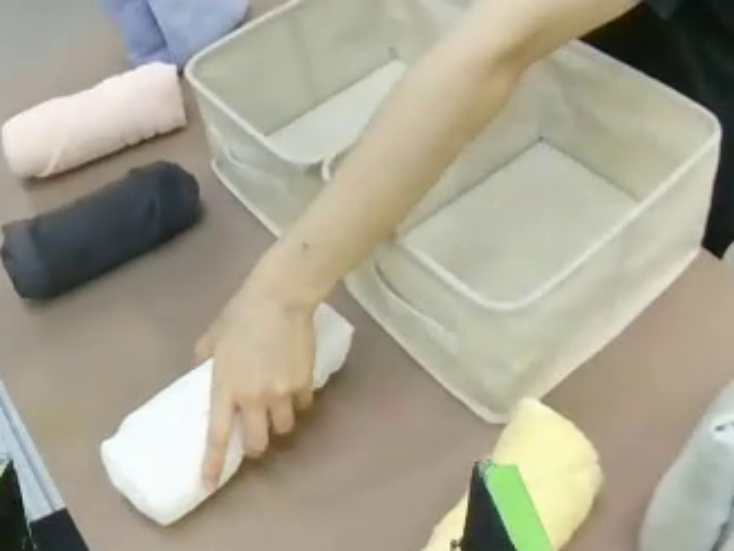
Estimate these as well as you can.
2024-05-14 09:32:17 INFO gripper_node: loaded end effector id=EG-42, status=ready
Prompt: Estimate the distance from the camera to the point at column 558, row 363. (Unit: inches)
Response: 25.3 inches

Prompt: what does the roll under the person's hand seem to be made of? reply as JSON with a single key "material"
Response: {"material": "fabric"}

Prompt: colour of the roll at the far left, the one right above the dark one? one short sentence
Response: It's pale pink.

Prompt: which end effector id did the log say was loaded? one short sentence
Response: The loaded end effector id is EG-42.

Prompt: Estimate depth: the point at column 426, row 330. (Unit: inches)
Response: 25.5 inches

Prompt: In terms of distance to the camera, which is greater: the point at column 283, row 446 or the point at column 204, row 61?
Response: The point at column 204, row 61

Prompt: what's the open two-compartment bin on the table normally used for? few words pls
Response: storing and organising things

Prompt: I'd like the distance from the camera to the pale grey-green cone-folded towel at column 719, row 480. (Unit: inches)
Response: 16.8 inches

